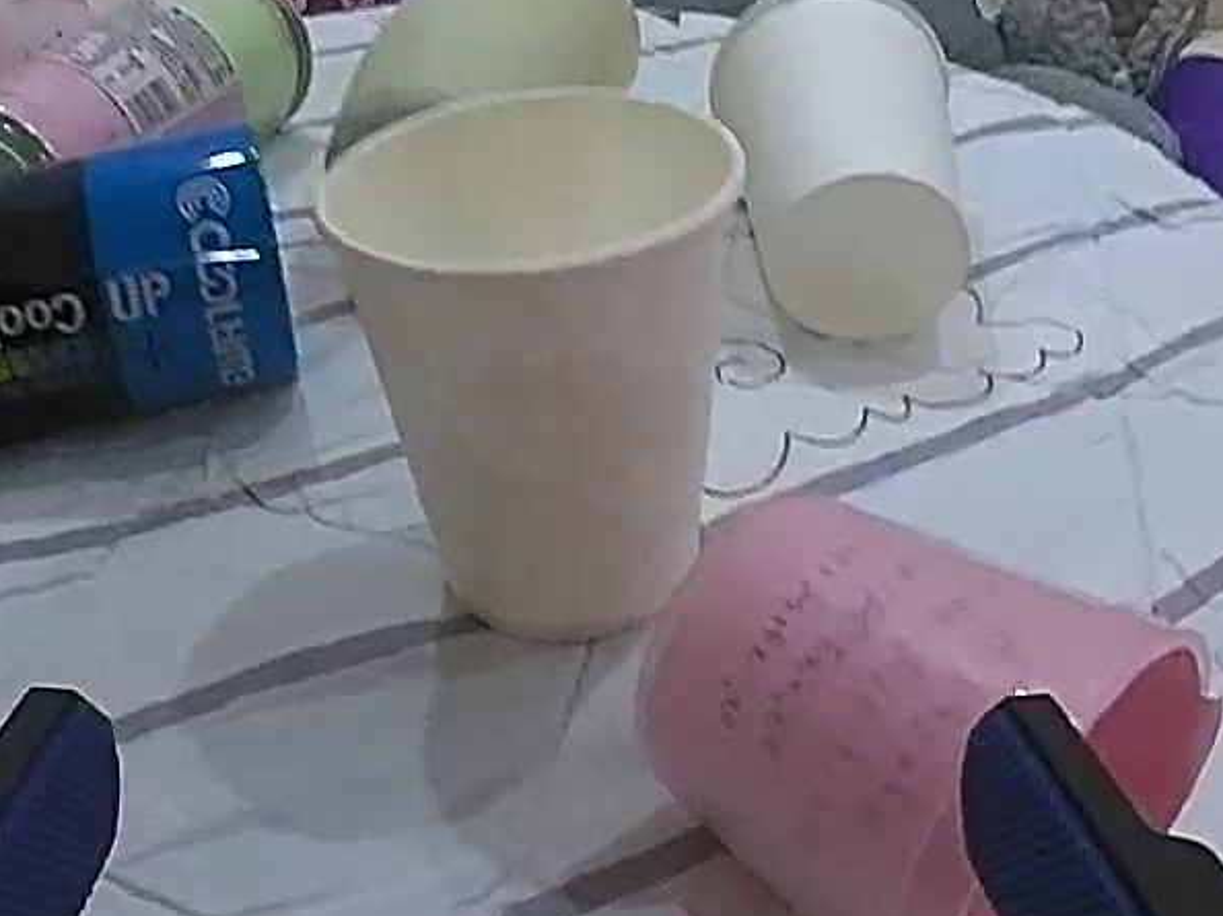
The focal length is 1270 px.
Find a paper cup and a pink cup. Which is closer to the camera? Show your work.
Paper cup: at (548, 369), depth ≈ 19.8 cm
Pink cup: at (898, 719), depth ≈ 15.4 cm
Depths: 15.4 < 19.8
Closer: pink cup
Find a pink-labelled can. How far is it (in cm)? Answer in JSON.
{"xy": [126, 91], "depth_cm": 34.7}
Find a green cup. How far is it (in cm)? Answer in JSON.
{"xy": [507, 29], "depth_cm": 35.3}
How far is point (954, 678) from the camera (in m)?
0.153
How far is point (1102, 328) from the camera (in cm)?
31.8
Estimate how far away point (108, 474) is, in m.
0.287
